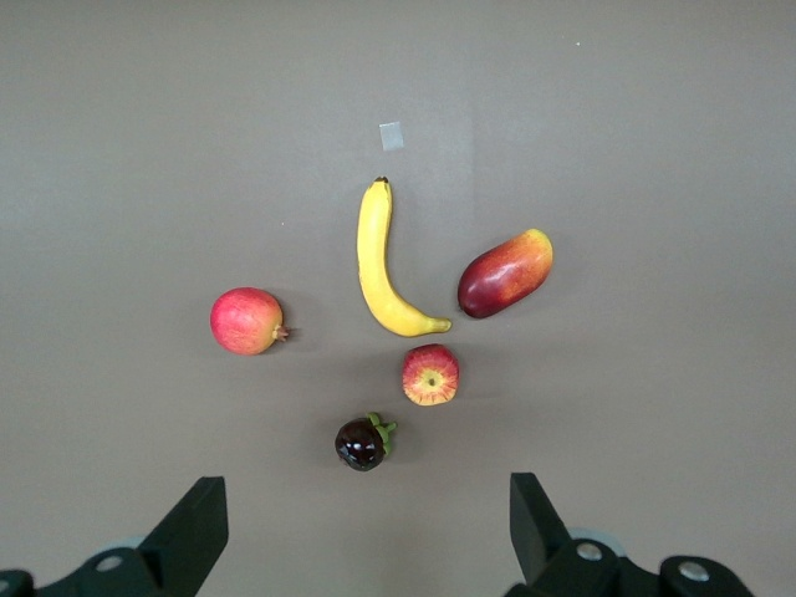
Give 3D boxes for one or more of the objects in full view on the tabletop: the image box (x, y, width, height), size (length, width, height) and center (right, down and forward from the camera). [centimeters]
1. red apple: [210, 287, 79, 69]; [7.3, 7.0, 6.6]; [-16.5, 2.2, 55.3] cm
2. dark purple eggplant: [335, 413, 62, 58]; [6.0, 5.5, 5.5]; [-4.0, 16.5, 57.1] cm
3. yellow banana: [357, 178, 94, 159]; [18.5, 7.4, 3.3]; [-1.0, -3.6, 55.4] cm

